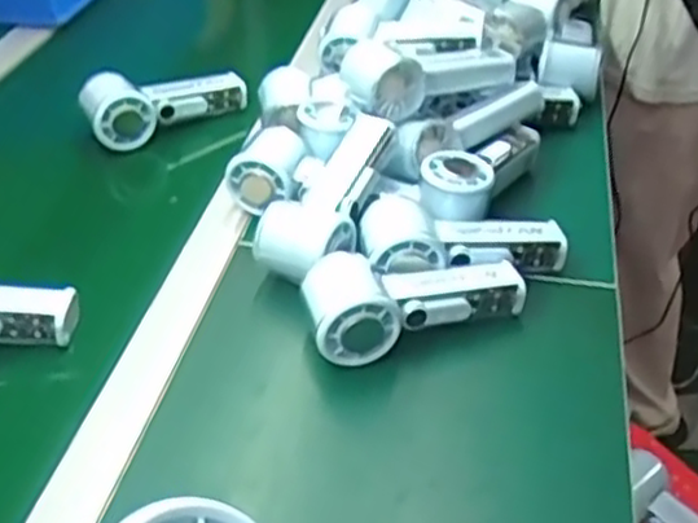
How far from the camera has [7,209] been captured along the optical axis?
833 mm

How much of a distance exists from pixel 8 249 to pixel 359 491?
1.654 feet

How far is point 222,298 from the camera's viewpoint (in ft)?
2.07

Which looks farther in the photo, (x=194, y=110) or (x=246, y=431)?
(x=194, y=110)

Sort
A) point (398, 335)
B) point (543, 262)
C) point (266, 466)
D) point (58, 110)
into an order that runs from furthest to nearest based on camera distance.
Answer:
point (58, 110)
point (543, 262)
point (398, 335)
point (266, 466)

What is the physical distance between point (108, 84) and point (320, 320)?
15.51 inches

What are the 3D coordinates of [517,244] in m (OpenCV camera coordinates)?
(0.129, -0.013, 0.647)

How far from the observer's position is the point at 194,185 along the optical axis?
2.940ft

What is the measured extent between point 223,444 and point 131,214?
0.41 meters

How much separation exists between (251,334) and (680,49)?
648 mm

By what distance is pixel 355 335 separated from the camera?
1.849ft

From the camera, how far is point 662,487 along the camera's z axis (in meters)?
0.80

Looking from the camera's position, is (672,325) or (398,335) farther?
(672,325)

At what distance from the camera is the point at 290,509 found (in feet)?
1.59

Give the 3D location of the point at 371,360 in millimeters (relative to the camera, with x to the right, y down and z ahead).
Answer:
(15, 66, 570)

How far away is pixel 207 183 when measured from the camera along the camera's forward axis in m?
0.90

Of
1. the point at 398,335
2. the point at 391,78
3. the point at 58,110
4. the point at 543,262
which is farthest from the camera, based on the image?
the point at 58,110

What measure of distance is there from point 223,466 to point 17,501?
7.17 inches

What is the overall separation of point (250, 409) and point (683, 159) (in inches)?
30.01

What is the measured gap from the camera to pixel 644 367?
1.37 m

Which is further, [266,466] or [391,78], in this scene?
[391,78]

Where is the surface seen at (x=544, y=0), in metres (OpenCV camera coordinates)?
(0.246, -0.329, 1.066)

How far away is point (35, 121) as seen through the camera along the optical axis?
123.6 centimetres
